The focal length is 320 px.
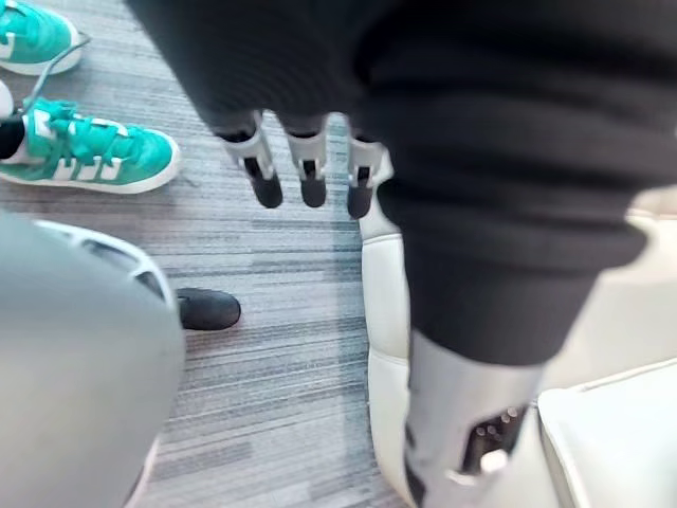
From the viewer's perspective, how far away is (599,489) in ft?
0.763

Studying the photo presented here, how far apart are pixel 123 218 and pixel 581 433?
0.628 m

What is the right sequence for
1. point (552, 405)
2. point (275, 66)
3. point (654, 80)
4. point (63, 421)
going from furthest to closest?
point (552, 405), point (63, 421), point (275, 66), point (654, 80)

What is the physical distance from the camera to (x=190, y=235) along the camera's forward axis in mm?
526

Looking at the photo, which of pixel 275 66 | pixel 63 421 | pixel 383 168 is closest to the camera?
pixel 275 66

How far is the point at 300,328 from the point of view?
57.8 cm

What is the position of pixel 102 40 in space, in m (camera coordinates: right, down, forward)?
(-0.386, -0.351, 0.498)

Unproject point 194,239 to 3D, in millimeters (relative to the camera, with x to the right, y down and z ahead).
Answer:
(-252, -39, 527)

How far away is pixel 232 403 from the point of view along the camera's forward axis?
53.1cm

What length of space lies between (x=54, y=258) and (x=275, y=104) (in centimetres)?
14.1

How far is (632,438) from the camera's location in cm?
26.9

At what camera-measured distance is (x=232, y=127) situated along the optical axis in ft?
0.353

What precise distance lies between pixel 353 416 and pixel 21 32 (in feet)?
2.523

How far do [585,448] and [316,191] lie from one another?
0.300m

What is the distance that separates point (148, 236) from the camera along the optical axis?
505mm

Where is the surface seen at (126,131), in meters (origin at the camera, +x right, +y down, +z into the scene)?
(-0.321, -0.191, 0.464)

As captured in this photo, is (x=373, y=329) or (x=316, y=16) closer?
(x=316, y=16)

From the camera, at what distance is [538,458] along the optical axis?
0.271m

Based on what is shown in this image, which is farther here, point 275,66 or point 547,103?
point 275,66

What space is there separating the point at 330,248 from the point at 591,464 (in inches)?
18.20

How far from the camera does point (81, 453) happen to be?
0.481 ft

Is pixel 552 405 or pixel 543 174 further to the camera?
pixel 552 405

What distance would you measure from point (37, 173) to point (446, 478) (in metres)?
0.584
